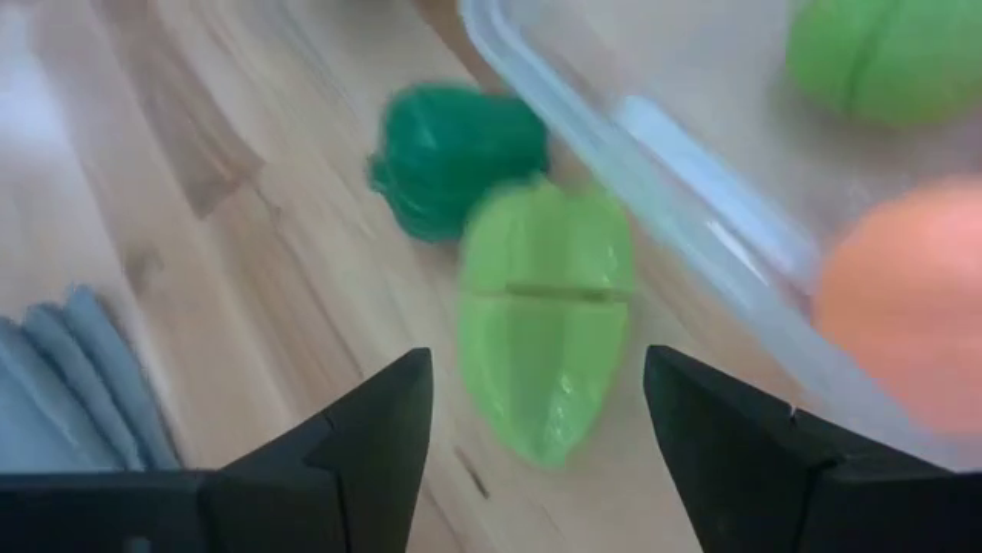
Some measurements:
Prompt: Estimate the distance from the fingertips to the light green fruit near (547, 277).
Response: 3.2 centimeters from the fingertips.

